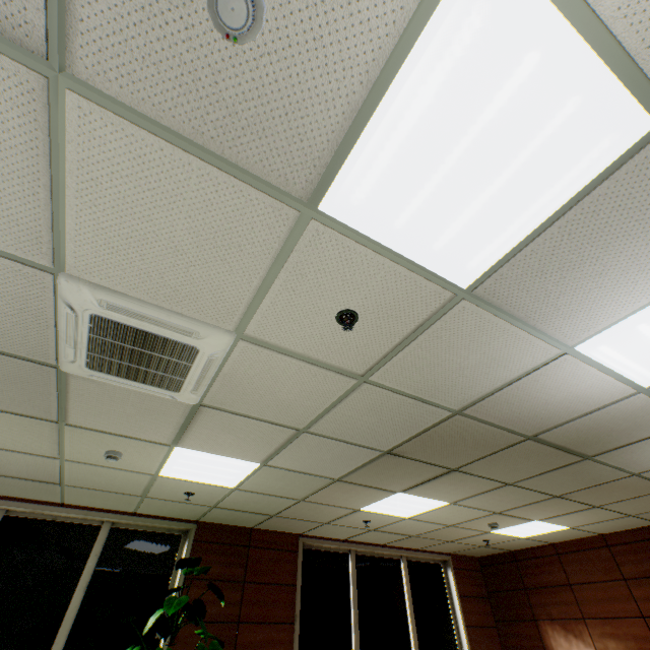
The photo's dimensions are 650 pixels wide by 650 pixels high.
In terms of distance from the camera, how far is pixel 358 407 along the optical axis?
280 cm

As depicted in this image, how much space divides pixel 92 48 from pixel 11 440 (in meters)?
3.88

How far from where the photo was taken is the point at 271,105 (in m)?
1.20

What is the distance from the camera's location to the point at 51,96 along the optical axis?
3.91 feet

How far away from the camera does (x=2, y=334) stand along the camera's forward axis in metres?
2.12

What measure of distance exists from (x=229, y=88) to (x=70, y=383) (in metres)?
2.51

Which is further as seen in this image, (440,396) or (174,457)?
(174,457)

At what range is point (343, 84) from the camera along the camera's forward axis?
1.15 meters

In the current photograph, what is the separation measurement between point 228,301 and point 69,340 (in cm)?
112

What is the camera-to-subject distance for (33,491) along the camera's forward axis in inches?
176

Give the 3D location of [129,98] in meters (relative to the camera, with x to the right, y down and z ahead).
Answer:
(-0.71, -0.83, 1.18)

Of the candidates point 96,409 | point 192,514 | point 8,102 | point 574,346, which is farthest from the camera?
point 192,514

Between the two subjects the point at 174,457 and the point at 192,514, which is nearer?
the point at 174,457

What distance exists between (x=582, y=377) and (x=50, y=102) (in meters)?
3.44

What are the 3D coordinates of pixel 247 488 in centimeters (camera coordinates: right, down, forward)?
(-104, 218, 435)

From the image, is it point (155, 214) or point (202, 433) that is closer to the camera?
point (155, 214)

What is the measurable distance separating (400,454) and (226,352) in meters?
2.30

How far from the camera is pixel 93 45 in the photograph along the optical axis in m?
1.08

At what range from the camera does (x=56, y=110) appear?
48.1 inches

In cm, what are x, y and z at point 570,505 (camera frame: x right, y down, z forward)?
(368, 271, 488)

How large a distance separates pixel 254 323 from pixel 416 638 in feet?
25.9

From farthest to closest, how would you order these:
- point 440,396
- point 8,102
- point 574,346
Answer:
point 440,396 → point 574,346 → point 8,102

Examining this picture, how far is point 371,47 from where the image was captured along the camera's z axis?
1076mm
